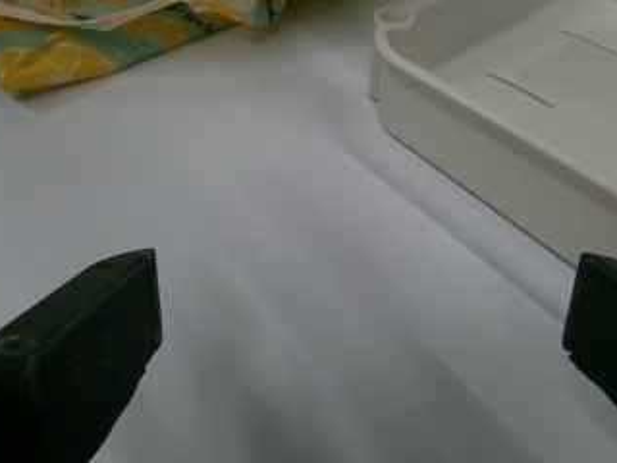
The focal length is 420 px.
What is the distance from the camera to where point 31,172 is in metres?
0.171

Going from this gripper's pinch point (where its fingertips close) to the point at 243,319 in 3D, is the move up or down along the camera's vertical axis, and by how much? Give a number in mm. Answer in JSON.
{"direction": "down", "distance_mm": 19}

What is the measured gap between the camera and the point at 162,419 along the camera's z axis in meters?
0.115

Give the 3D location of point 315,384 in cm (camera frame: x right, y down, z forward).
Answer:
(0.2, 4.4, 11.9)

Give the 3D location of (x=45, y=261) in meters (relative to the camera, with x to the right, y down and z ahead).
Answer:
(-0.091, 0.010, 0.146)

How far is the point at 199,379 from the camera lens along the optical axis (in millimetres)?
121

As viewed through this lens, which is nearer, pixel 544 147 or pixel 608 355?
pixel 608 355

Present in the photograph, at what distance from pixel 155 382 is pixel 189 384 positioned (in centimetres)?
1.0

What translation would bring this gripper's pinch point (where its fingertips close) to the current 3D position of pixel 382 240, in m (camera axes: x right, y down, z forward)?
(0.015, -0.005, 0.035)

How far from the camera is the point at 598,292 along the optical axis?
7.8 centimetres

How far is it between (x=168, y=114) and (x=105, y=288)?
143 mm

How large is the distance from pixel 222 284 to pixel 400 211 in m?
0.069

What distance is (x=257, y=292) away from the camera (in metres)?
0.137

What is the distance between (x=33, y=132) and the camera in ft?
0.606

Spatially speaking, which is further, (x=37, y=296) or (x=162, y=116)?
(x=162, y=116)

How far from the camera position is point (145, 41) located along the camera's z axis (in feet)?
0.680

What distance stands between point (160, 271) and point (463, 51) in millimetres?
178

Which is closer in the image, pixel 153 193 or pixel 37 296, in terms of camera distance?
pixel 37 296

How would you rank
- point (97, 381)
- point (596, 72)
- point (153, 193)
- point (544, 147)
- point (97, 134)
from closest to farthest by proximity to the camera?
1. point (97, 381)
2. point (544, 147)
3. point (153, 193)
4. point (97, 134)
5. point (596, 72)

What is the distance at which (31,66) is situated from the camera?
186 millimetres

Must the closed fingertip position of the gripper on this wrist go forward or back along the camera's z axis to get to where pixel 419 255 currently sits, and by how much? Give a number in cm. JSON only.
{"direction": "forward", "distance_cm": 3.1}

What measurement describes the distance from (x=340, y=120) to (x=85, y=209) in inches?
4.30

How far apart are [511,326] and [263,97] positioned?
14.2 centimetres

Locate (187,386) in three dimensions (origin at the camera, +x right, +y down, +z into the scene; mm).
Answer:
(-34, 44, 120)

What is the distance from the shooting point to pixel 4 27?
0.627 ft

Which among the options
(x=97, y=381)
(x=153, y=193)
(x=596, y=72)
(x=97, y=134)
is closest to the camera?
(x=97, y=381)

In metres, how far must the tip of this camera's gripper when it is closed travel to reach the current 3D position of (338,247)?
0.034
